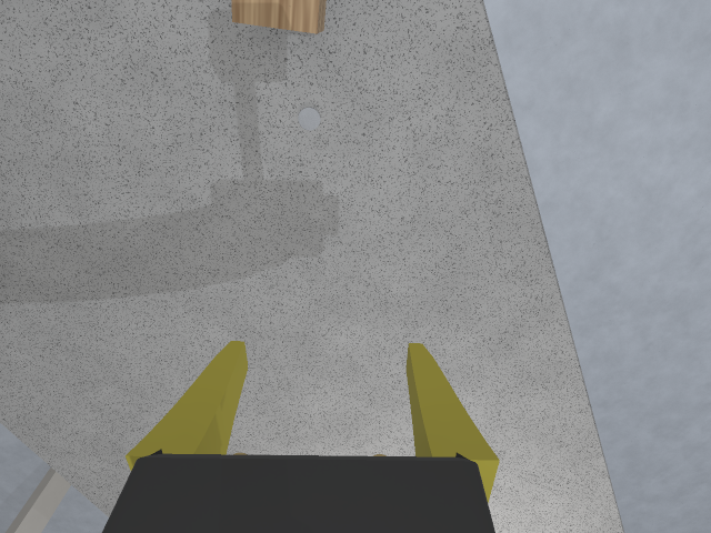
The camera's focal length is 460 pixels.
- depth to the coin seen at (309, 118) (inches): 14.8
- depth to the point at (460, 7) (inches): 13.3
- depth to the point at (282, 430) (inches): 22.1
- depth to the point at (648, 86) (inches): 37.6
